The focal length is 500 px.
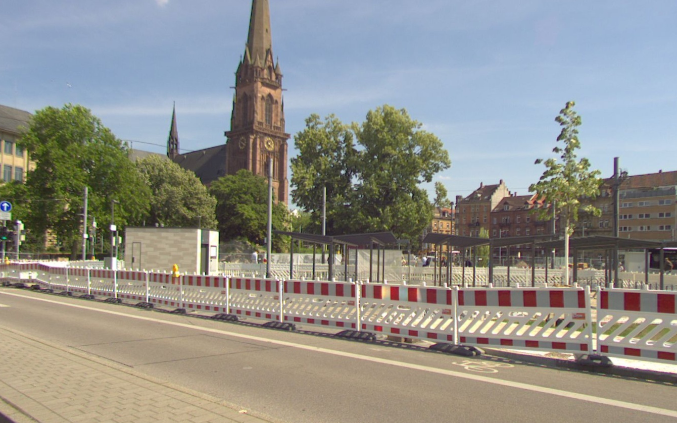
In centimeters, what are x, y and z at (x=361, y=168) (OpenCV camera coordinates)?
(287, -504, 6194)

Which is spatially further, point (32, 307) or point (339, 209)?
point (339, 209)

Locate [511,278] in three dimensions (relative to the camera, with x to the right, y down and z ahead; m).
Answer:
(9.49, 3.59, 27.26)

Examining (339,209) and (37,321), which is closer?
(37,321)

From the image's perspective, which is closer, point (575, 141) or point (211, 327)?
point (211, 327)

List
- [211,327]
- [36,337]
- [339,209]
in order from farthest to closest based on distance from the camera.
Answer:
[339,209] > [211,327] > [36,337]

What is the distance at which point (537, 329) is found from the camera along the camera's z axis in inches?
466

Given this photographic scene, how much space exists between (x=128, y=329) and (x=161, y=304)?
15.5 feet

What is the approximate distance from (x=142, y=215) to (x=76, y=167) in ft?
37.9

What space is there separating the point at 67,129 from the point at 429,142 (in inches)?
1775

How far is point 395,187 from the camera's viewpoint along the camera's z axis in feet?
197

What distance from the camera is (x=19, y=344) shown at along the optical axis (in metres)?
7.51

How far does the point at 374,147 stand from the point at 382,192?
32.0 feet

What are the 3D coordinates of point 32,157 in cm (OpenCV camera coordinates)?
(-4191, -714, 7059)

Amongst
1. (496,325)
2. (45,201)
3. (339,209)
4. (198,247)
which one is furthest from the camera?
(45,201)

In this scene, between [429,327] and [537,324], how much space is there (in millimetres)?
4592

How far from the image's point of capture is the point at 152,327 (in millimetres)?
10818

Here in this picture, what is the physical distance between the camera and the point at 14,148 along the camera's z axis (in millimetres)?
79380

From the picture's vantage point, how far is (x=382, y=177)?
61.4 meters

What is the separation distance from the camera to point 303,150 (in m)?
63.8

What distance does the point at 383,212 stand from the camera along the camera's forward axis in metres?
61.7

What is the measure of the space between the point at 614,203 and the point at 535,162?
16.2 meters

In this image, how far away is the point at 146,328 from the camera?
10854 millimetres
